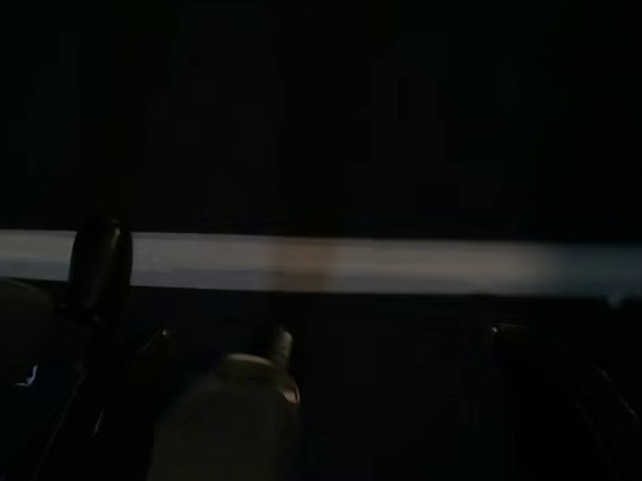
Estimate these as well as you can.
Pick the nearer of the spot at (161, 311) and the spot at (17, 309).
the spot at (17, 309)
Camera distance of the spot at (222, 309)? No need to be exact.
62 cm
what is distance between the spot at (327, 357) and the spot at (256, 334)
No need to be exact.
8 cm
